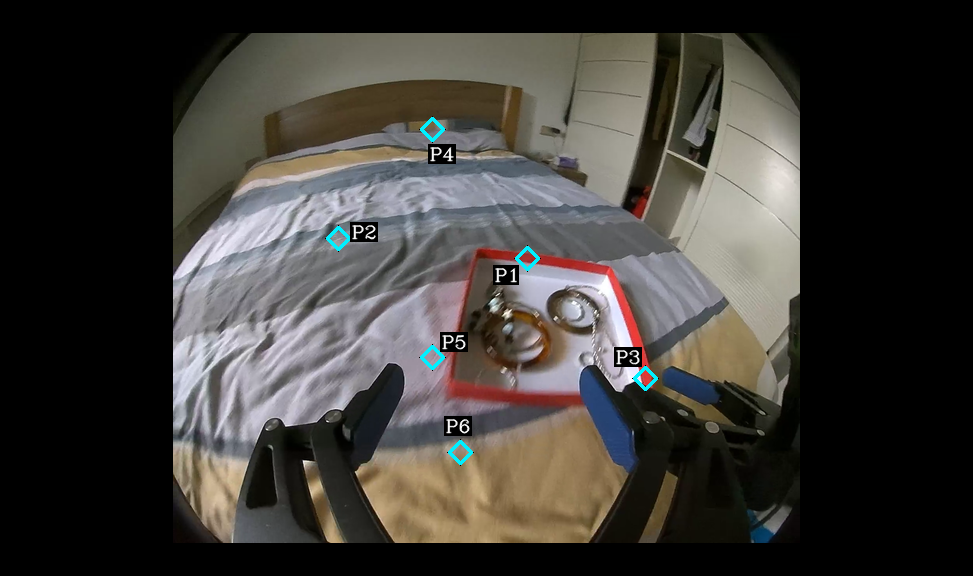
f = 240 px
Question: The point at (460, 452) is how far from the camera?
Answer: 175mm

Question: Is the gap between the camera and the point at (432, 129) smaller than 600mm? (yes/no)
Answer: no

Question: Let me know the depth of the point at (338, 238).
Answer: 392mm

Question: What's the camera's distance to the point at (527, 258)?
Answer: 339mm

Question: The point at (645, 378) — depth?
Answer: 210mm

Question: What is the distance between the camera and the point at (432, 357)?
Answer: 242mm

